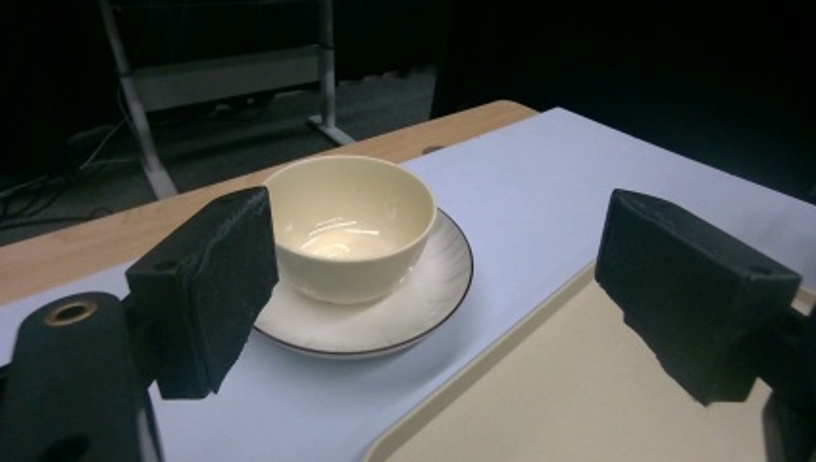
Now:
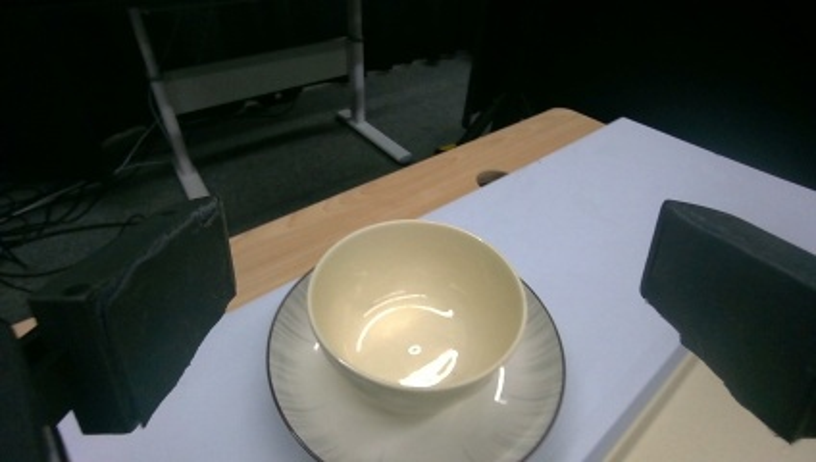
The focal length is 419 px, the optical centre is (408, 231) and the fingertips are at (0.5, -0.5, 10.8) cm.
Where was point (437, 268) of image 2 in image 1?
[368, 196]
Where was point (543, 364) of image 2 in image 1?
[456, 276]
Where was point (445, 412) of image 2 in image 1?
[372, 309]
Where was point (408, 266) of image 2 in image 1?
[343, 194]
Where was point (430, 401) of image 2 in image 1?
[357, 285]
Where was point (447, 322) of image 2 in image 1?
[375, 238]
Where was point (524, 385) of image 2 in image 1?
[439, 292]
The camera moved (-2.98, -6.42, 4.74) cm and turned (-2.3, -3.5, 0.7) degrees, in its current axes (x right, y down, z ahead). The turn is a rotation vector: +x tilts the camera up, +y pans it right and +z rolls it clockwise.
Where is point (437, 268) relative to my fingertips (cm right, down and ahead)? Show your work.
Match in image 1: (368, 196)
Lens distortion: small
Without the rotation = (368, 196) rotated by (2.3, 3.5, -0.7) degrees = (393, 180)
Parallax in y = 180 - 268 = -88 px
Pixels from centre = 180 - 231 = -51 px
Depth = (focal length * move down - pixels from centre * move ahead) / parallax = (419 * (-6.42) - (-51) * 4.74) / (-88) = (-2689.98 - (-241.74)) / (-88) = -2448.24 / (-88) = 27.8 cm
Right of the camera = (x - centre x) * depth / focal length = (437 - 408) * 27.8 / 419 = 1.9 cm
Down from the camera = (y - centre y) * depth / focal length = (268 - 231) * 27.8 / 419 = 2.5 cm
From the fingertips = (right, down, depth) - fingertips = (1.9, 2.5, 27.8) - (0.5, -0.5, 10.8) = (1.4, 3.0, 17.0) cm
Between the fingers? no
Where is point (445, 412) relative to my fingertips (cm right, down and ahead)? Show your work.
Match in image 1: (372, 309)
Lens distortion: small
Without the rotation = (372, 309) rotated by (2.3, 3.5, -0.7) degrees = (399, 292)
Parallax in y = 292 - 412 = -120 px
Pixels from centre = 292 - 231 = 61 px
Depth = (focal length * move down - pixels from centre * move ahead) / parallax = (419 * (-6.42) - 61 * 4.74) / (-120) = (-2689.98 - 289.14) / (-120) = -2979.12 / (-120) = 24.8 cm
Right of the camera = (x - centre x) * depth / focal length = (445 - 408) * 24.8 / 419 = 2.2 cm
Down from the camera = (y - centre y) * depth / focal length = (412 - 231) * 24.8 / 419 = 10.7 cm
From the fingertips = (right, down, depth) - fingertips = (2.2, 10.7, 24.8) - (0.5, -0.5, 10.8) = (1.7, 11.2, 14.0) cm
Between the fingers? no
